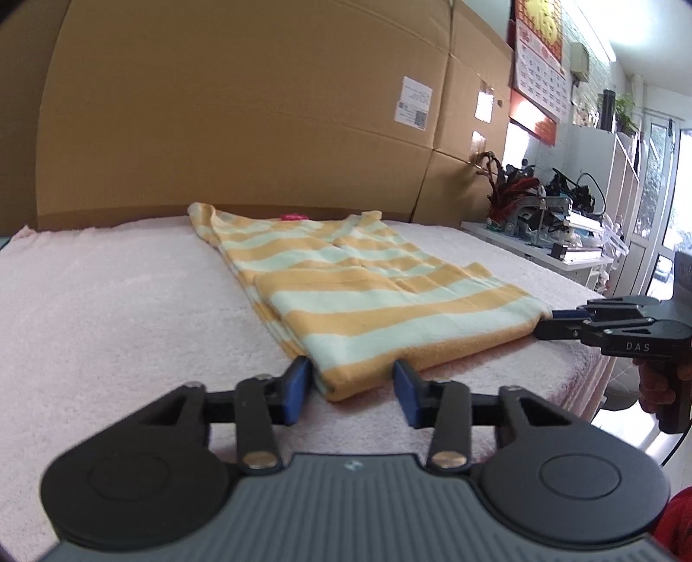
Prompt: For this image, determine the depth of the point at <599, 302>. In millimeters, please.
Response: 247 millimeters

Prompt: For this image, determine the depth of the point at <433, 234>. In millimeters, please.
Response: 556 millimeters

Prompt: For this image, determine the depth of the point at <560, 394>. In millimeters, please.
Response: 183 millimeters

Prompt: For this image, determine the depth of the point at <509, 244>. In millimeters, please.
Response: 646 millimeters

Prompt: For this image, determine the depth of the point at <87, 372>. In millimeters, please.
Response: 121 millimeters

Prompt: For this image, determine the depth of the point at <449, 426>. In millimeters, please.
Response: 73 millimeters

